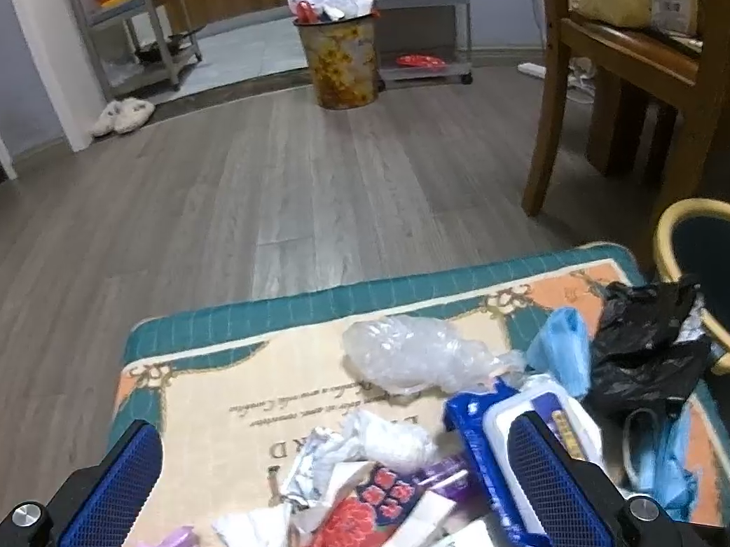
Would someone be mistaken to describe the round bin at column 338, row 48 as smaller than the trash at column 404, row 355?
Yes
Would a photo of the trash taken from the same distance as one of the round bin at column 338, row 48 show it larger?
No
